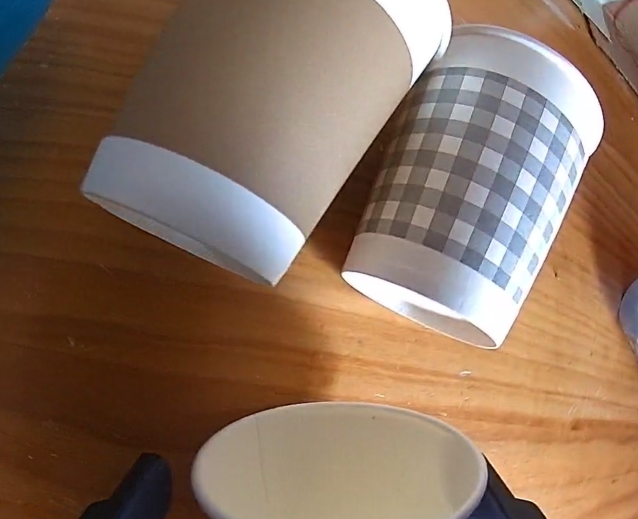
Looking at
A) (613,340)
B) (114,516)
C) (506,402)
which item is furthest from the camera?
(613,340)

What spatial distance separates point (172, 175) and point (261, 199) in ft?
0.055

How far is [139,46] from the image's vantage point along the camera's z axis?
0.120 metres

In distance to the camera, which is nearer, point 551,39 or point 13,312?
point 13,312

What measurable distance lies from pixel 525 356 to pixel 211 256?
151mm

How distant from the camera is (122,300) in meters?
0.111

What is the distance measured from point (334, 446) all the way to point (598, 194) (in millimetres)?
240

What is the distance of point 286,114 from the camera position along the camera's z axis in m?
0.077

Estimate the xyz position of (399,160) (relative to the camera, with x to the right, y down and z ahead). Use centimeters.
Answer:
(2.2, -2.8, 11.3)

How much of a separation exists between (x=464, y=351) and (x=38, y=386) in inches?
6.12

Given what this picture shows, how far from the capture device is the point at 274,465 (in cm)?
8.6

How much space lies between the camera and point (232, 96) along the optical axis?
0.073 metres

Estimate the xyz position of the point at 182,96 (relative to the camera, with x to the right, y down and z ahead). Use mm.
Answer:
(-25, -31, 72)

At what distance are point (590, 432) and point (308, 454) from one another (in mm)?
218

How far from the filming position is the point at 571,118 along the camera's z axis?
102 mm

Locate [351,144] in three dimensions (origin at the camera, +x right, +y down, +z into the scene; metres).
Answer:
(0.007, -0.025, 0.090)

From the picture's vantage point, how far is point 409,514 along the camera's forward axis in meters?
0.071

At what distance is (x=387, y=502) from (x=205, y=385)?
0.067 metres

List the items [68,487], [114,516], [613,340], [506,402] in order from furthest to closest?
[613,340] → [506,402] → [68,487] → [114,516]

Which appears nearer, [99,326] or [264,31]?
[264,31]

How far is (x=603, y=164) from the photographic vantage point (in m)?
0.236

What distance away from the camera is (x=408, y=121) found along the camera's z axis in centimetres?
11.6

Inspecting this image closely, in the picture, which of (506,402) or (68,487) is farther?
(506,402)
